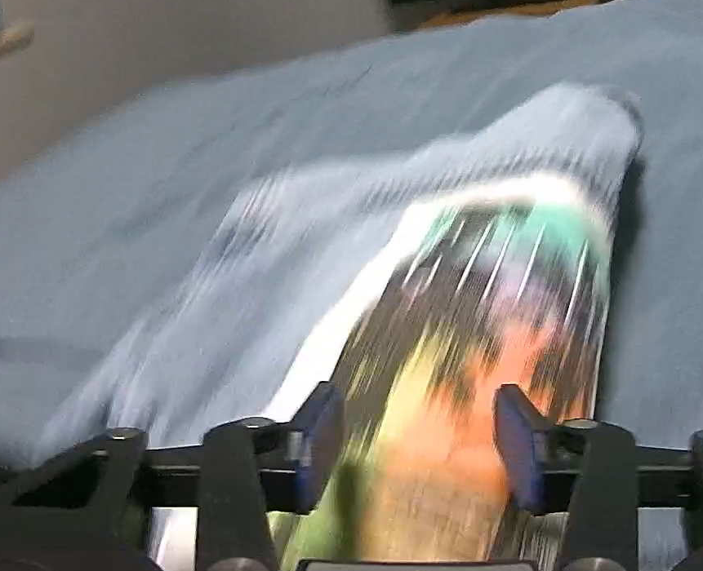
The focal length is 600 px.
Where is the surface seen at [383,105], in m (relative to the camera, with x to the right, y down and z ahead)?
(0.032, -0.191, 0.646)

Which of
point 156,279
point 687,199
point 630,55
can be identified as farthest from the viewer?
point 630,55

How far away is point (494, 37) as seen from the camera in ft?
2.504

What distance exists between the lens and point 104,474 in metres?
0.083

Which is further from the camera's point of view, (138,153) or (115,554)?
(138,153)

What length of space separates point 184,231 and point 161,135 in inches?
14.66

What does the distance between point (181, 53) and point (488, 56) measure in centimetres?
199.0

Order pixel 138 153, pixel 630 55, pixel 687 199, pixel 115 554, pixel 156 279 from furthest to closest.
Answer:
pixel 138 153, pixel 630 55, pixel 156 279, pixel 687 199, pixel 115 554

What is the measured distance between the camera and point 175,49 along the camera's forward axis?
7.736 feet

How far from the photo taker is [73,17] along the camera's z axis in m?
2.070

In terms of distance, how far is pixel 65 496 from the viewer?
81 mm

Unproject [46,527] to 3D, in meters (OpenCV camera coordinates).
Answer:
(-0.038, 0.030, 0.066)

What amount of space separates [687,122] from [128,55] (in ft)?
7.639

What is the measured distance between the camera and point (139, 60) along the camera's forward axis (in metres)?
2.310

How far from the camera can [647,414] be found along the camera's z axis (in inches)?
9.36

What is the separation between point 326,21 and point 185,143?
1455 millimetres

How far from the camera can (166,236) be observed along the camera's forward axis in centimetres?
51.1

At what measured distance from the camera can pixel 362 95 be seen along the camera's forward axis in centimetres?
69.5

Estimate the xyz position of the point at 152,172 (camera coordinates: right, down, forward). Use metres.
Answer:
(-0.231, -0.127, 0.683)

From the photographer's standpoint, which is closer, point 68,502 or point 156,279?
point 68,502

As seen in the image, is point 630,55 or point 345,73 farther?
point 345,73

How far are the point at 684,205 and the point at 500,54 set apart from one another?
42.4cm

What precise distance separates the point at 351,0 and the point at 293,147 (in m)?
1.537
